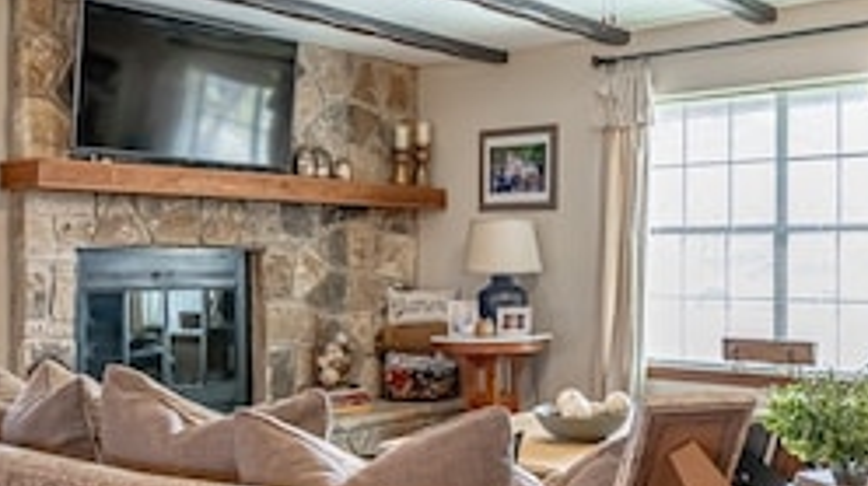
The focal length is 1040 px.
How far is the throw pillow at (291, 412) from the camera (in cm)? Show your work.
Edges: (254, 407), (329, 438)
True size ≈ 17.6 cm
Size in the image = √((329 − 254)² + (438 − 407)²) = 81 px
Distance = focal length × true size ÷ size in the image = 1040 × 17.6 ÷ 81 = 226.0 cm
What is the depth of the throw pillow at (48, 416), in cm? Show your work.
Edges: (48, 359), (48, 453)
True size ≈ 21.5 cm
Size in the image = 453 − 359 = 94 px
Distance = focal length × true size ÷ size in the image = 1040 × 21.5 ÷ 94 = 237.9 cm
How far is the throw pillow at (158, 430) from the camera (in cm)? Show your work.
Edges: (98, 424), (233, 424)
True size ≈ 28.2 cm
Size in the image = 233 − 98 = 135 px
Distance = focal length × true size ÷ size in the image = 1040 × 28.2 ÷ 135 = 217.2 cm
